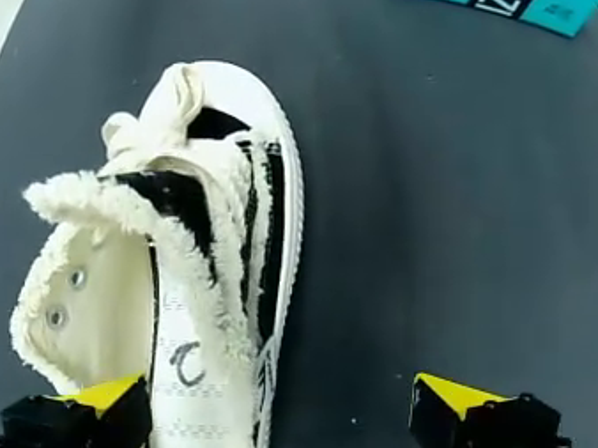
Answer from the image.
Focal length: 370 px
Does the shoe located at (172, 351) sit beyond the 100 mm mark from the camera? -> yes
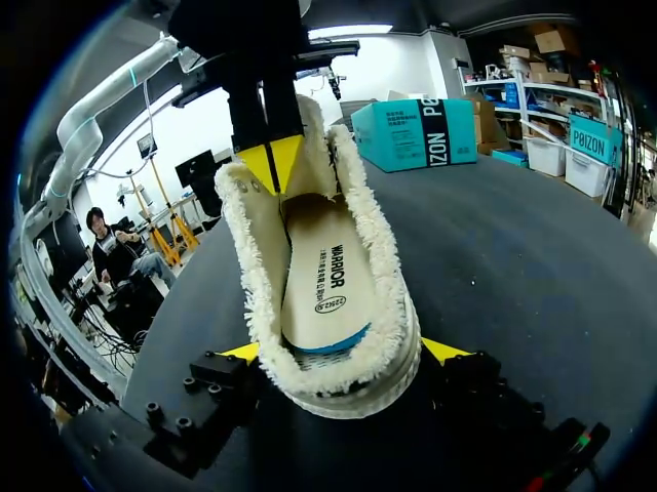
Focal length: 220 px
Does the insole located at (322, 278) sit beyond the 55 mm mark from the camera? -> yes
